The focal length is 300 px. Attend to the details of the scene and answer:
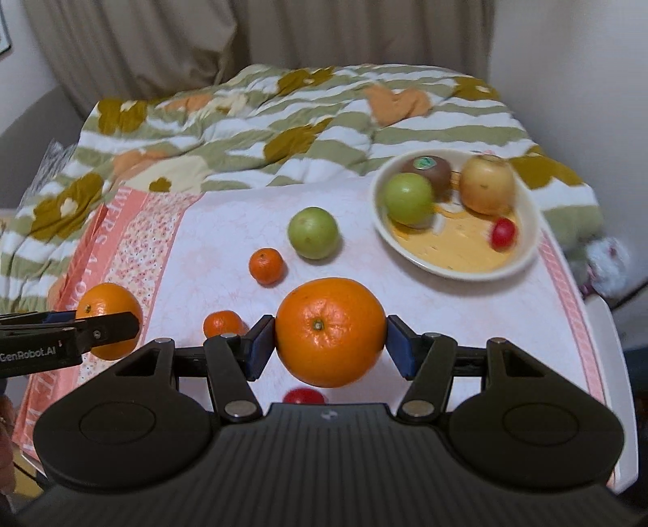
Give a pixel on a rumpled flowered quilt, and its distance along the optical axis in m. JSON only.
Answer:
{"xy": [243, 134], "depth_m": 0.820}

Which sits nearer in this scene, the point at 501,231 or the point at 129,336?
the point at 129,336

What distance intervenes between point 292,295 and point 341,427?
0.090 meters

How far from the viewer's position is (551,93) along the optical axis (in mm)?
694

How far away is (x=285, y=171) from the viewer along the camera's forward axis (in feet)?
2.150

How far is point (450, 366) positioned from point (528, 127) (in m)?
1.202

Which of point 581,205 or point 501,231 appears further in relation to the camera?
point 581,205

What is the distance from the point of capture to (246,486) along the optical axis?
0.035 metres

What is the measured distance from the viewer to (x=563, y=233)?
1.462 ft

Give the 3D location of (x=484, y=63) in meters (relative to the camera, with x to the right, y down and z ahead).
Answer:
(0.714, -0.847, 1.050)

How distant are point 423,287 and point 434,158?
6.01 inches

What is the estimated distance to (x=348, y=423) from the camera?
0.170ft

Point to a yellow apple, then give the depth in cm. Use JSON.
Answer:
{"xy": [488, 185], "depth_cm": 28.8}

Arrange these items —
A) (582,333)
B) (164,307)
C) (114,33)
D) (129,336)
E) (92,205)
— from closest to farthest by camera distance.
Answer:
(129,336) → (582,333) → (164,307) → (92,205) → (114,33)

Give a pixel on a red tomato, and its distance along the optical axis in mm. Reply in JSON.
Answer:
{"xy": [304, 395], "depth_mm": 216}

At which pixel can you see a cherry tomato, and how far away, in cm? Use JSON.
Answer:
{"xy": [503, 233], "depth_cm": 28.1}

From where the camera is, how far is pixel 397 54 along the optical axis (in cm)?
118.9

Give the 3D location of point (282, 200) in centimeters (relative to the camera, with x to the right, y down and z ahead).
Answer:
(-5.8, -6.3, 38.5)

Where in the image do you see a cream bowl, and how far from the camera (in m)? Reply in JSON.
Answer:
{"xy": [458, 276], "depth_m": 0.250}

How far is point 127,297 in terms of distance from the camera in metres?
0.181

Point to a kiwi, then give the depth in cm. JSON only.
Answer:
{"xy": [427, 170], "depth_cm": 32.3}

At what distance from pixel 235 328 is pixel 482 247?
264 millimetres

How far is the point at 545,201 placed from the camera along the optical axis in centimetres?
46.0
